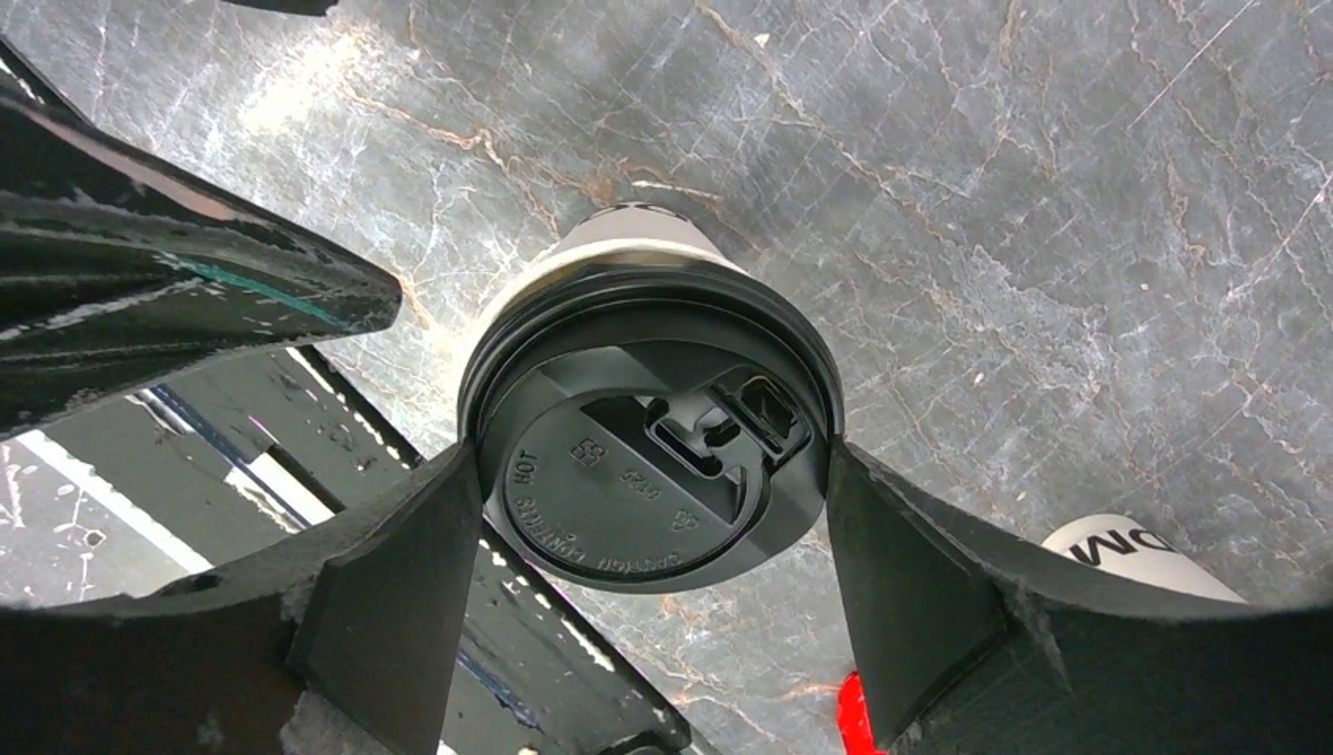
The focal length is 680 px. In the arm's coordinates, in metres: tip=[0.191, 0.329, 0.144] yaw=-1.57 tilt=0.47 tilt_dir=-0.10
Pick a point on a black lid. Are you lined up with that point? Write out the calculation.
Black lid: at (649, 405)
Spot straight below the gripper: (656, 456)
Gap right in the image ~ -0.002 m
Gap up in the image ~ 0.013 m
Image right, in the arm's axes = (cos(yaw), sin(yaw)) = (cos(-1.57), sin(-1.57)) = (0.001, -1.000)
Image up, in the arm's axes = (-sin(yaw), cos(yaw)) = (1.000, 0.001)
Move = gap right * image right + gap up * image up = -0.002 * (0.001, -1.000) + 0.013 * (1.000, 0.001) = (0.013, 0.002) m
Goal = tip + move = (0.191, 0.329) + (0.013, 0.002) = (0.204, 0.331) m
Distance to move = sqrt(0.013**2 + 0.002**2) = 0.013 m
Lined up (within 0.02 m)? 0.013 < 0.02, so yes
